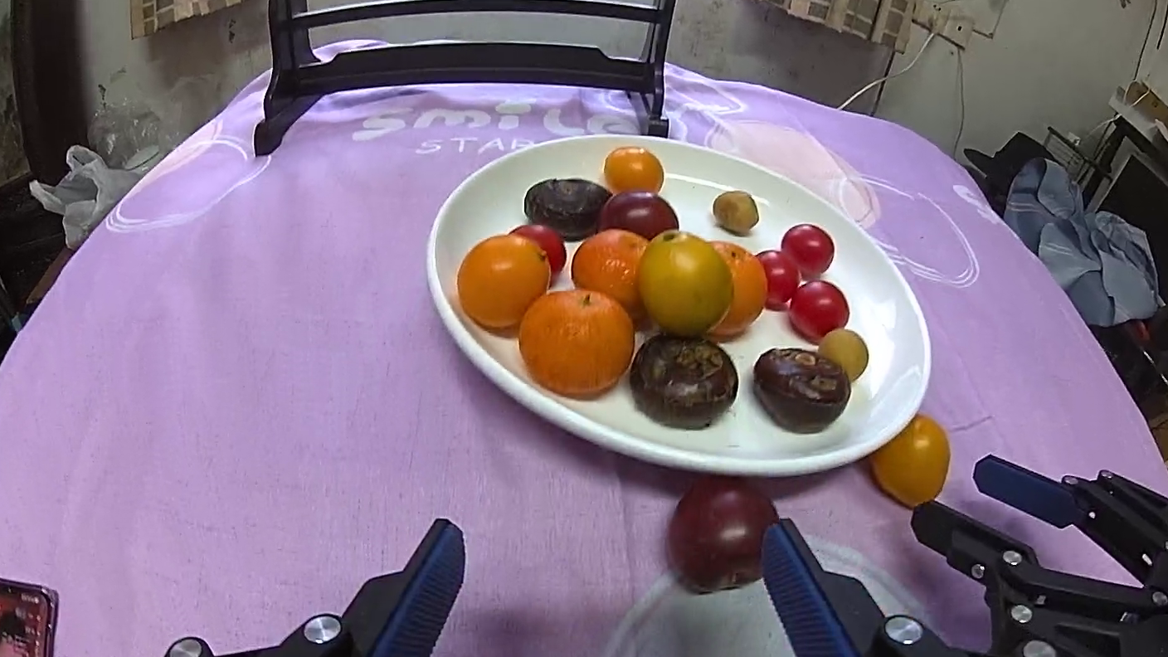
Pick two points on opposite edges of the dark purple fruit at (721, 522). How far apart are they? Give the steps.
Actual span ≈ 3.9 cm
Opposite edges: (701, 593), (735, 479)
Span in pixels = √((735 − 701)² + (593 − 479)²) = 119 px
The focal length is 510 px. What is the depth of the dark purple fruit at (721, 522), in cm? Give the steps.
Distance from the camera = focal length × actual span / span in pixels = 510 × 3.9 / 119 = 16.7 cm
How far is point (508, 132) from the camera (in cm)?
34.5
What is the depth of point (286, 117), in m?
0.343
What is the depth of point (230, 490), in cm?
15.7
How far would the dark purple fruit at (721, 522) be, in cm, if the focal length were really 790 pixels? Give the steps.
Distance from the camera = focal length × actual span / span in pixels = 790 × 3.9 / 119 = 25.9 cm
